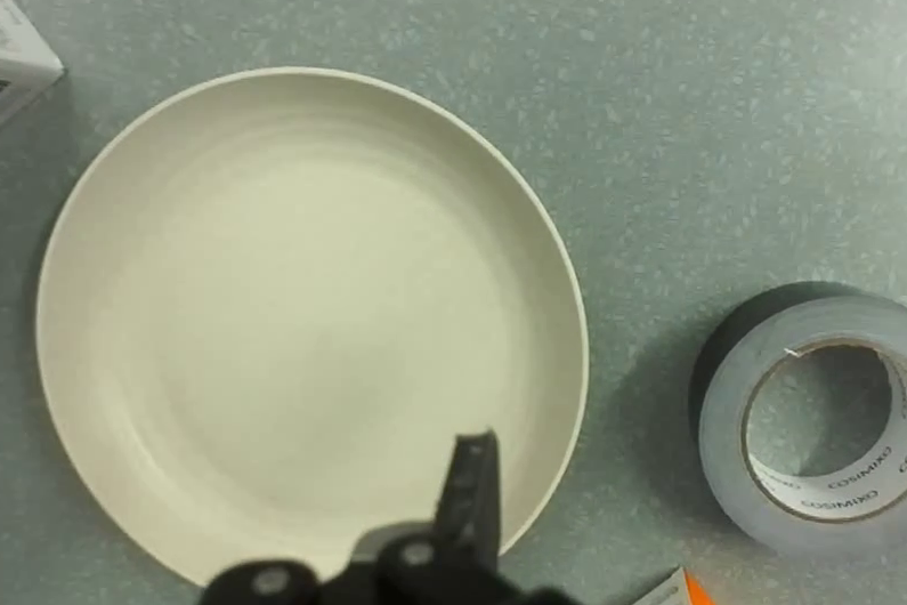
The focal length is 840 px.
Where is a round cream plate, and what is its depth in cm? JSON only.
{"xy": [312, 303], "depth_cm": 40.4}
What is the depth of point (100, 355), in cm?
40.1
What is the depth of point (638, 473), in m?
0.419
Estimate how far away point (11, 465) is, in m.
0.436
